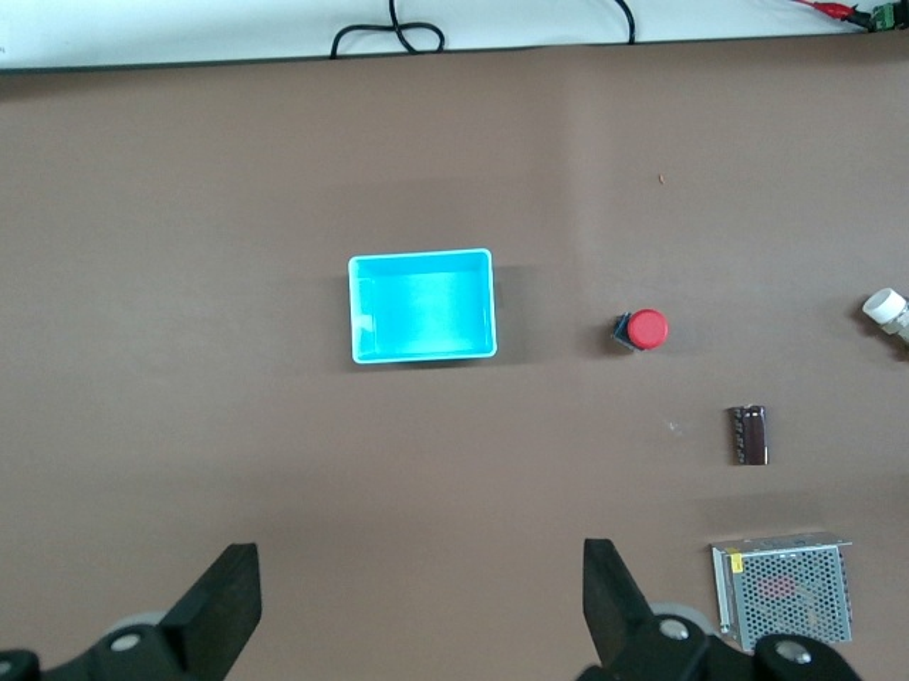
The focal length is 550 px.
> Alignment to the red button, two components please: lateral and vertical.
19.2 cm to the right, 4.9 cm up
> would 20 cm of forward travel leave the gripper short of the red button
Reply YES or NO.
YES
